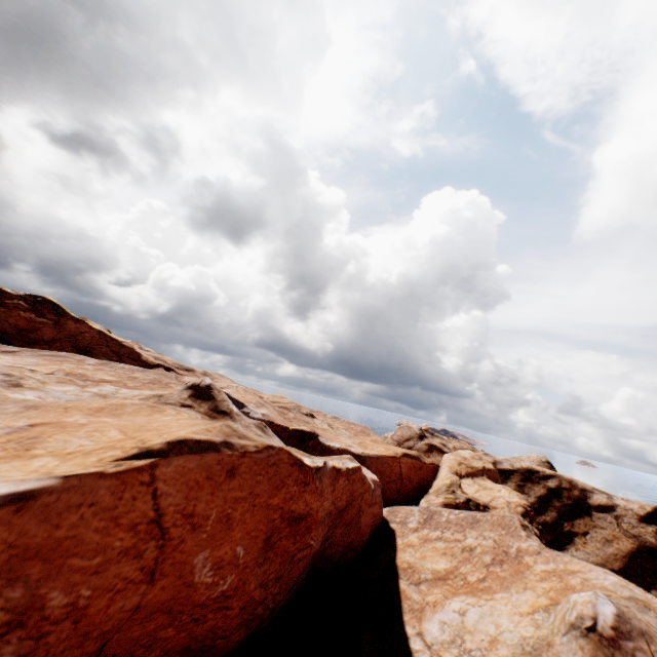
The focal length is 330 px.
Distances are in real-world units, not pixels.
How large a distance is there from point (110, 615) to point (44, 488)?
385 centimetres

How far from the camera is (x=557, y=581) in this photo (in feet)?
52.4

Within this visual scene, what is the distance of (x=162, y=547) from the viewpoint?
8430 mm

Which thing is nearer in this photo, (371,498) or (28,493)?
(28,493)

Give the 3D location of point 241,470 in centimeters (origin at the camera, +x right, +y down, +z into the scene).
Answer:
(-278, 456, 1053)

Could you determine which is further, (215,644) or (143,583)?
(215,644)

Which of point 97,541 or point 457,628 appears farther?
point 457,628

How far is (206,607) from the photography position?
10094mm

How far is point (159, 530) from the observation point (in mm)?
8281

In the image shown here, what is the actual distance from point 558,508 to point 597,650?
34507 mm

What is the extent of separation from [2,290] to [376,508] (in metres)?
53.1

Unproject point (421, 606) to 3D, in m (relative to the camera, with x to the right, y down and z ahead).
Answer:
(4.60, 13.76, 16.28)

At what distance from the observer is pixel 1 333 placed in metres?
40.8

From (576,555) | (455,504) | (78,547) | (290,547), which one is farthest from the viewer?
(576,555)

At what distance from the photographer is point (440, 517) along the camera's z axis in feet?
75.3

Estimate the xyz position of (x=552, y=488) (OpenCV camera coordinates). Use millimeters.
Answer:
(27483, 19559, 40250)

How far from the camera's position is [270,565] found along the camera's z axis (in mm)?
12922

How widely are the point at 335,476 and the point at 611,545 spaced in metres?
37.6

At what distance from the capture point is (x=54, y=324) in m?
43.9

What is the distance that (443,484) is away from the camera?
108 feet

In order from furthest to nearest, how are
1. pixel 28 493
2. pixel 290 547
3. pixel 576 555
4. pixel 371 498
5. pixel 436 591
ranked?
pixel 576 555 > pixel 371 498 > pixel 436 591 > pixel 290 547 > pixel 28 493

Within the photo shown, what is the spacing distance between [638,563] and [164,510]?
46.4 m

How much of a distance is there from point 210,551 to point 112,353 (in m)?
47.6
